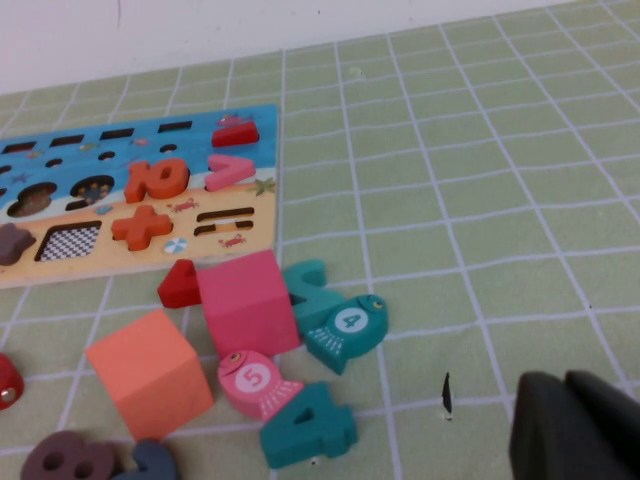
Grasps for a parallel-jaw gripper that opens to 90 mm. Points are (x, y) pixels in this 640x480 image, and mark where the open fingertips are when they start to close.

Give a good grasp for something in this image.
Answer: [[103, 240], [185, 222]]

